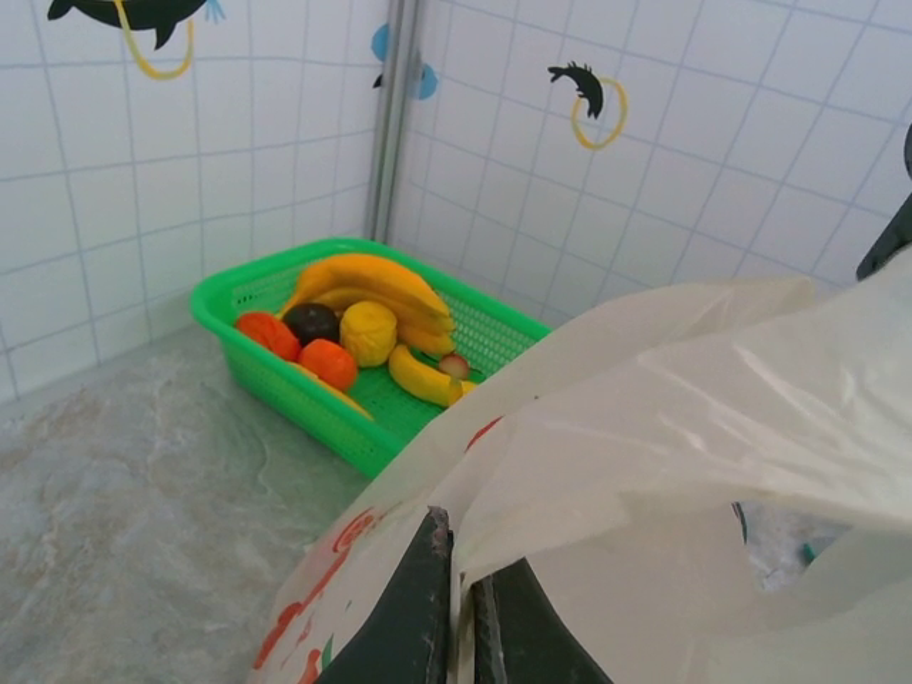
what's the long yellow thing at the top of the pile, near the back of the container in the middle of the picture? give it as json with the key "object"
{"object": "bunch of bananas"}
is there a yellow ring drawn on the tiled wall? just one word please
yes
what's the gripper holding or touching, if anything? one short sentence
it's gripping a white plastic bag with red markings.
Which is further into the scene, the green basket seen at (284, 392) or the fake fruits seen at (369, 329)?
fake fruits
